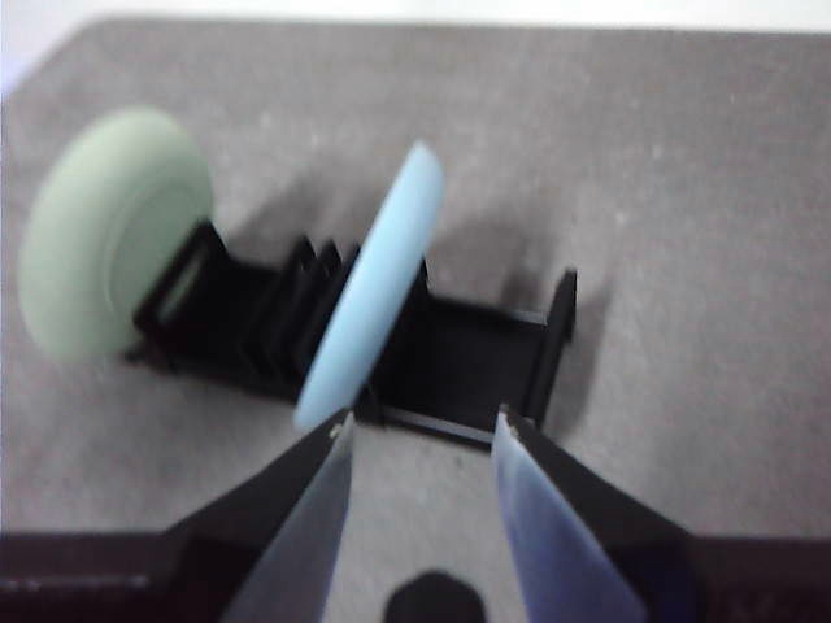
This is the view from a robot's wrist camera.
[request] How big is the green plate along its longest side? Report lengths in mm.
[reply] 182 mm
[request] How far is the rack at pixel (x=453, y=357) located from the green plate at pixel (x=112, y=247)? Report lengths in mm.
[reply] 250 mm
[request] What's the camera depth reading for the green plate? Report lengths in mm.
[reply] 388 mm
